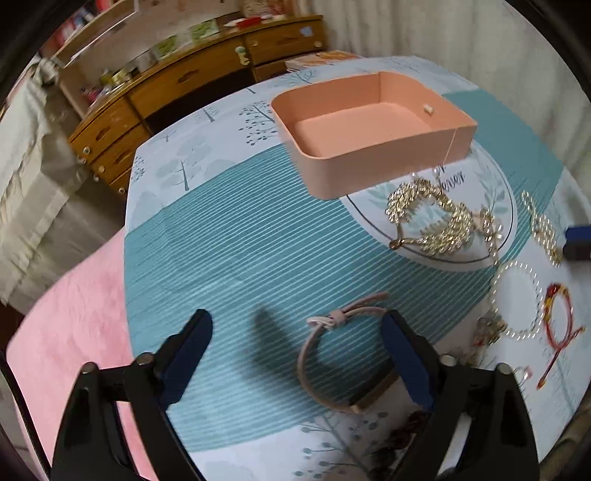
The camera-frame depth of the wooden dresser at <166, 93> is 619mm.
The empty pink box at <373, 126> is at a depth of 216mm.
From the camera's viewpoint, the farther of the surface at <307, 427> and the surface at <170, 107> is the surface at <170, 107>.
